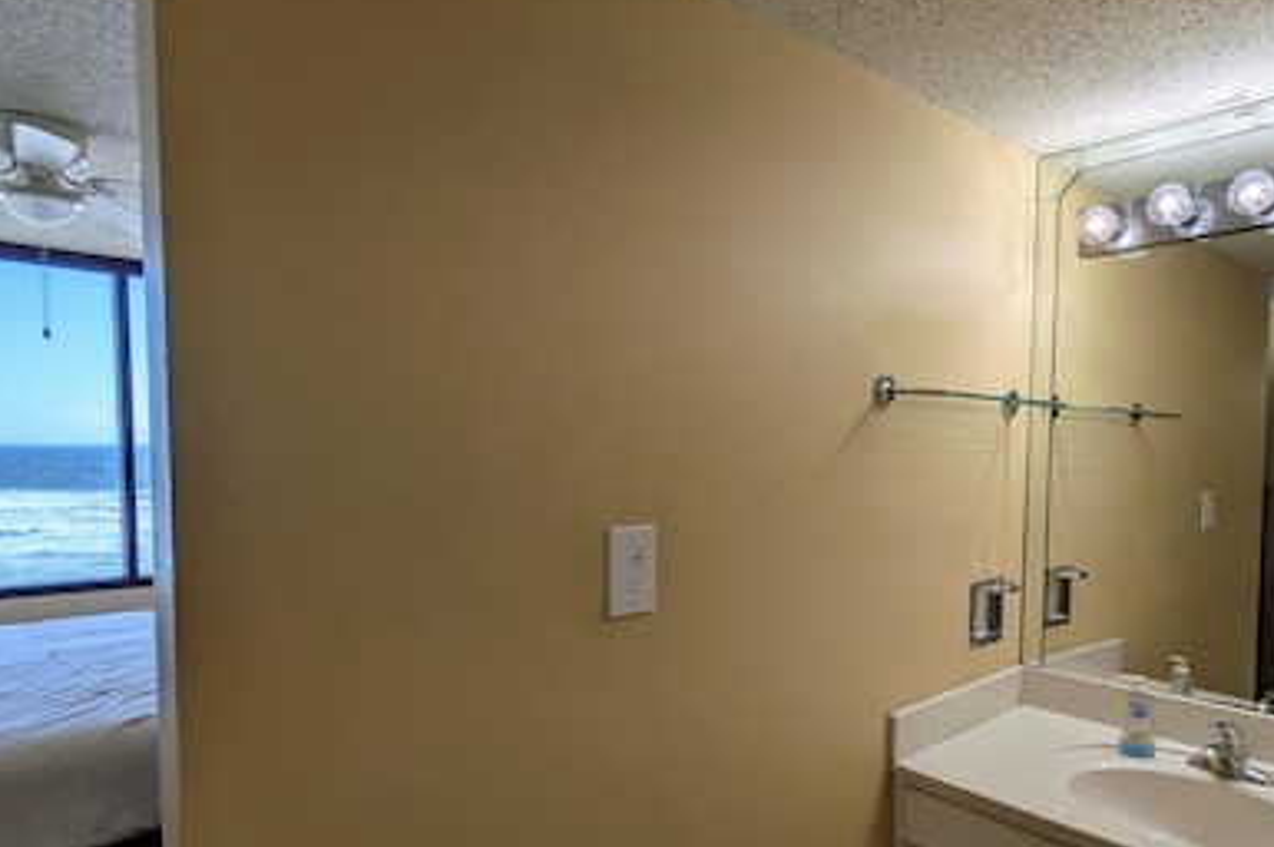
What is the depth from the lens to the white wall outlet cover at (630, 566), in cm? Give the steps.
Edge pixels: (632, 523), (631, 618)
Real size across the line of sight ≈ 14.4 cm
Apparent size = √((632 - 631)² + (618 - 523)²) = 95 px
Focal length ≈ 810 px
Depth = focal length · real size / apparent size = 810 · 14.4 / 95 = 122.8 cm
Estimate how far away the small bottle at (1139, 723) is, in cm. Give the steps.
Edge pixels: (1137, 687), (1137, 759)
Real size across the line of sight ≈ 15.9 cm
Apparent size = 759 - 687 = 72 px
Depth = focal length · real size / apparent size = 810 · 15.9 / 72 = 178.9 cm
